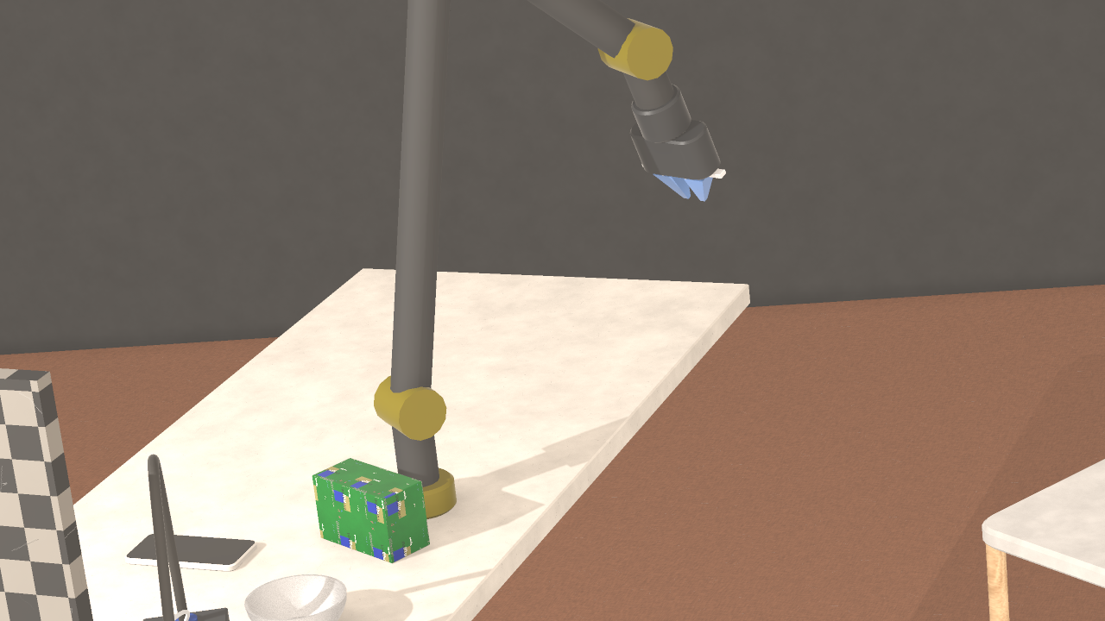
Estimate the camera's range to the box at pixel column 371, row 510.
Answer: Approximately 328 cm.
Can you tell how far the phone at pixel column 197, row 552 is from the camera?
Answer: I'd estimate 335 cm.
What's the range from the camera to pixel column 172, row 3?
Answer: That's 629 cm.
